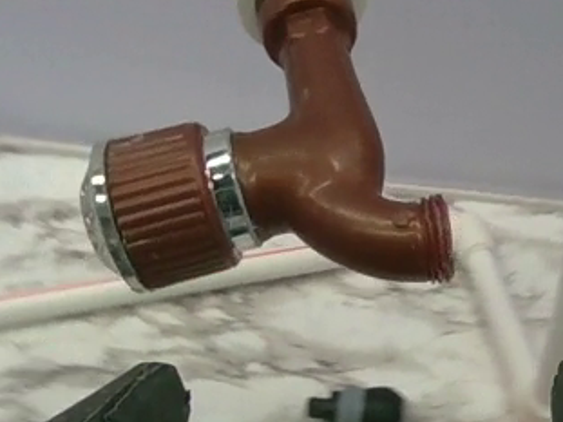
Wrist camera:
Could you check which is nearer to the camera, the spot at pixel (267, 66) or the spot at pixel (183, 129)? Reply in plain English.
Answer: The spot at pixel (183, 129) is closer to the camera.
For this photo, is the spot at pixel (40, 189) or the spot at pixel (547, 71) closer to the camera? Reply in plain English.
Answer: The spot at pixel (547, 71), I think.
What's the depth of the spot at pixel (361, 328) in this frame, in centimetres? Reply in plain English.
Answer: Depth: 60.9 cm.
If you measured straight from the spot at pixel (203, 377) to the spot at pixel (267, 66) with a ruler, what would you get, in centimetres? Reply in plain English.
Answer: It comes to 26.5 cm.
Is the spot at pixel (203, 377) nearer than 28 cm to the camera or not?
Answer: no
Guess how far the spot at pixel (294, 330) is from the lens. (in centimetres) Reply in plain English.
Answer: It's roughly 61.6 cm from the lens.
